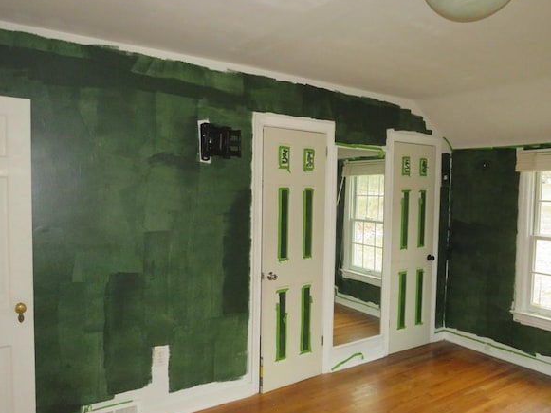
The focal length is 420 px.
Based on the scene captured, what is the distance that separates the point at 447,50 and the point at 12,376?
3.17m

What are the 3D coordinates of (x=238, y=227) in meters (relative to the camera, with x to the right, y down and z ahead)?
(-0.27, 0.16, 3.11)

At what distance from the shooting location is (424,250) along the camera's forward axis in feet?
14.1

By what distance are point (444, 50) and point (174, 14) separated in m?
1.62

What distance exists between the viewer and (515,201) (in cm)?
391

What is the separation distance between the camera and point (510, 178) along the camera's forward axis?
395 centimetres

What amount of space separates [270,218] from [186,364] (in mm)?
1215

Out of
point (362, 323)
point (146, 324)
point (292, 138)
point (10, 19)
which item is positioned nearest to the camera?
point (10, 19)

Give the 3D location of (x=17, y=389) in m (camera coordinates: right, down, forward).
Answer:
(-1.44, 1.02, 2.36)

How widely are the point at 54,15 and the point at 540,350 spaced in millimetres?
4477

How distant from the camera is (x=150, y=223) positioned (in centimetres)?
279

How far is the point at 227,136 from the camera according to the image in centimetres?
295

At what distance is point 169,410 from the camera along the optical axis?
2.88 meters

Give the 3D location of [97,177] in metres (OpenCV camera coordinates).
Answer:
(-1.10, -0.18, 2.62)

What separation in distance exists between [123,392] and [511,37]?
318 cm

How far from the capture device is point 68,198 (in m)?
2.54

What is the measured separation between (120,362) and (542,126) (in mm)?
3799

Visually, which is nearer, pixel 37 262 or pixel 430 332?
pixel 37 262

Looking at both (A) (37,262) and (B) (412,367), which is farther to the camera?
(B) (412,367)

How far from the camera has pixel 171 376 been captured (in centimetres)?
289

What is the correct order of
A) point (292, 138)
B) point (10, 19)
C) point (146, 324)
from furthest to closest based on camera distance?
point (292, 138) → point (146, 324) → point (10, 19)

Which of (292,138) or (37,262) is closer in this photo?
(37,262)

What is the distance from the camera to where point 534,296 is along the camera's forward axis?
383 cm
